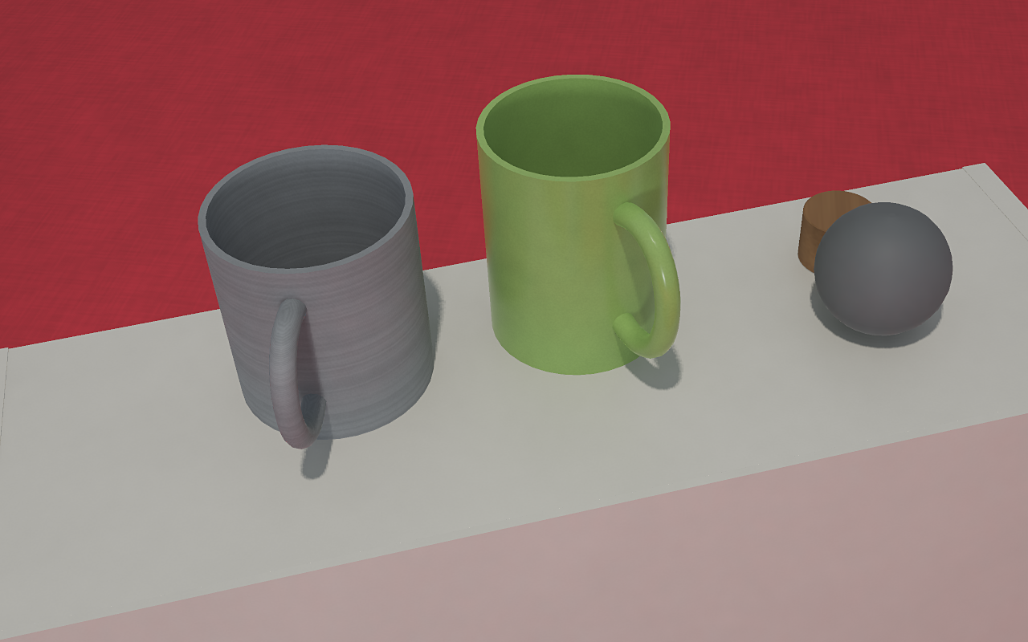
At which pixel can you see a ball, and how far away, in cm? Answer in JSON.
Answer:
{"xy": [883, 268], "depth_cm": 51.8}

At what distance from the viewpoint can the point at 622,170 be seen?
48.3 centimetres

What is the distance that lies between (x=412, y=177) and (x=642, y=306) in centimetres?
87.1

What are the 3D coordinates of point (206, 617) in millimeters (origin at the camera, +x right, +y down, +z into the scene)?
(-115, 111, 478)

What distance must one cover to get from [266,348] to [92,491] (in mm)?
93

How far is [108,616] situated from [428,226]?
87.3 centimetres

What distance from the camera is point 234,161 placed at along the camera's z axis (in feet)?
4.651

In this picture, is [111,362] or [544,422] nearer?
[544,422]

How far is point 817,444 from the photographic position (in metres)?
0.510

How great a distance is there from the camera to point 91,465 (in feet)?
1.709

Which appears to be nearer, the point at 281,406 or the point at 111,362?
the point at 281,406

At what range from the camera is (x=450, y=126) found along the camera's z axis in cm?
144.9

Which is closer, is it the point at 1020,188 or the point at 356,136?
the point at 1020,188

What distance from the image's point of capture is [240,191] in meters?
0.522

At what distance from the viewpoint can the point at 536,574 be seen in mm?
509

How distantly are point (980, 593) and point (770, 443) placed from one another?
0.165m

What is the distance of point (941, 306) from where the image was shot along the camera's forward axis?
567 mm

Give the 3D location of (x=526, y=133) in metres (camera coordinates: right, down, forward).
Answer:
(0.005, -0.080, 0.546)
